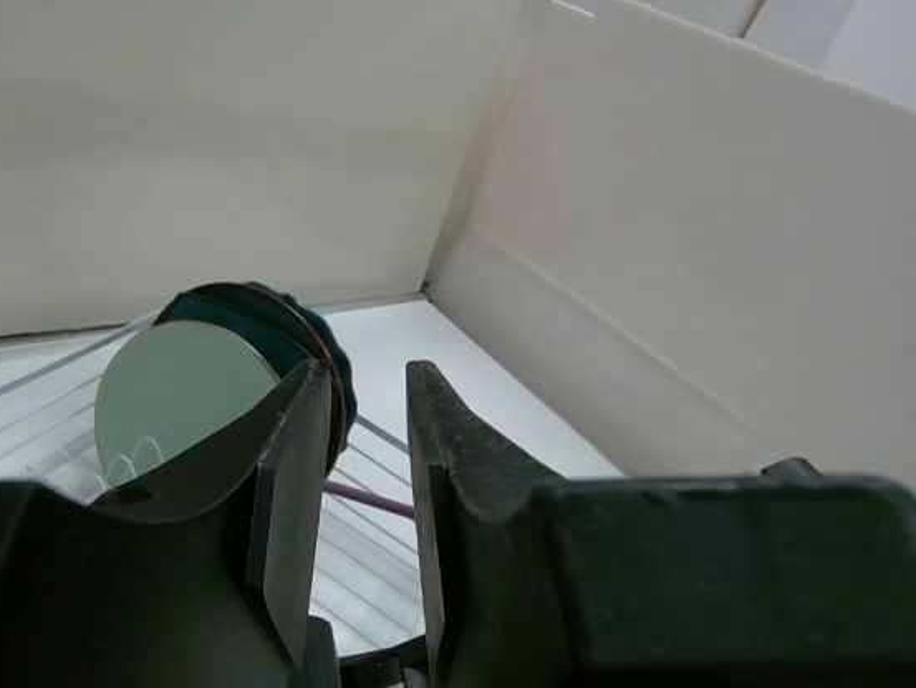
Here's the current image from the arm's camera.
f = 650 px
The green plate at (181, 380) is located 42 centimeters from the end effector's fingertips.
